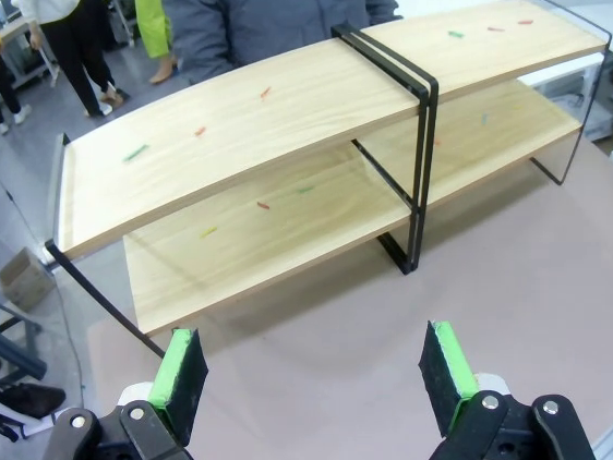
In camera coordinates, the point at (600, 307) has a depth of 550 mm.
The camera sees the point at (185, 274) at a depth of 519 mm.
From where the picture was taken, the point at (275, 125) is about 396 mm away.
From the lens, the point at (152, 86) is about 2391 mm away.
